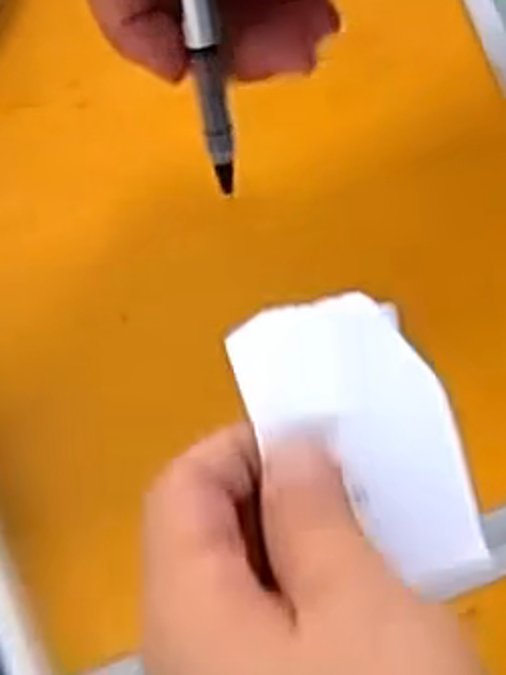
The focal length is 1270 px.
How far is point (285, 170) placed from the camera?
427 mm

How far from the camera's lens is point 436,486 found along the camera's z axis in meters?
0.316

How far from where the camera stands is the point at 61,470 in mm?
414

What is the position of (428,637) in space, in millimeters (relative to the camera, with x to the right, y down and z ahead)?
(34, 59, 257)

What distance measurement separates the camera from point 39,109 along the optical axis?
16.89 inches

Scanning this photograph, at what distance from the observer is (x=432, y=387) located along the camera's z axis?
1.060ft

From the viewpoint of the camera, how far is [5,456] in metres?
0.411

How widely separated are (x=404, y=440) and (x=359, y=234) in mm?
126

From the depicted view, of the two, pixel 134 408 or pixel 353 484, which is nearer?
pixel 353 484

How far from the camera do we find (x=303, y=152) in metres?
0.427

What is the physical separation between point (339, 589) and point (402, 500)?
2.08 inches

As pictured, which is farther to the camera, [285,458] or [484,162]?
[484,162]

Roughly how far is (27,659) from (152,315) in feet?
0.378

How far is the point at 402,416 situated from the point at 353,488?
2.2 cm

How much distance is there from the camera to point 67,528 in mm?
412

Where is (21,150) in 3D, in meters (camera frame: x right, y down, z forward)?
(-0.079, -0.064, 0.425)

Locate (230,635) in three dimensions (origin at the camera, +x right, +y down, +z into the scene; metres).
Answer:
(-0.005, 0.061, 0.264)

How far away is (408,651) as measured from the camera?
0.255 meters

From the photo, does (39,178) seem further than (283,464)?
Yes

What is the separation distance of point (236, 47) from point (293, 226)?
10.0cm

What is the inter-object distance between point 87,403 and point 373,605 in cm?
17.7
